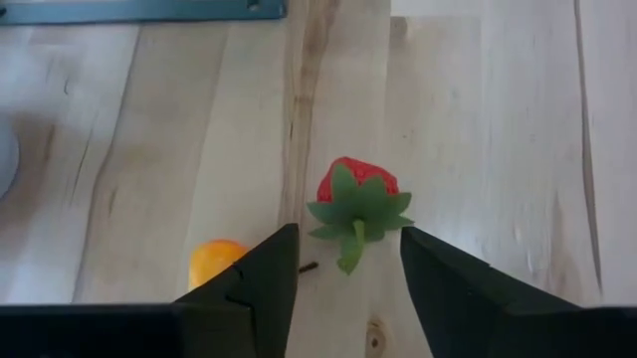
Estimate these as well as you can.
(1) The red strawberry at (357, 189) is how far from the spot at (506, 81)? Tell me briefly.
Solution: Roughly 9.5 cm.
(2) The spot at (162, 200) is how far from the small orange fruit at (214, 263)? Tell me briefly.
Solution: Roughly 5.5 cm.
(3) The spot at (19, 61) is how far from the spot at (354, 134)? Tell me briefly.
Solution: Roughly 21.1 cm.
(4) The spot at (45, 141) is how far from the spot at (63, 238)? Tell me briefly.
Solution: Roughly 5.8 cm.
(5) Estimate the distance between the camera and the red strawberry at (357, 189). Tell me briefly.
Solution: That's 10.9 cm.
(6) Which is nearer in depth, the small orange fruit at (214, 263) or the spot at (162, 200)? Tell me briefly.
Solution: The small orange fruit at (214, 263) is the nearer one.
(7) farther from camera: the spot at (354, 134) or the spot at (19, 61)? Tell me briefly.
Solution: Looks like the spot at (19, 61).
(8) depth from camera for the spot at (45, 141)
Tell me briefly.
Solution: Estimated at 17.8 cm.
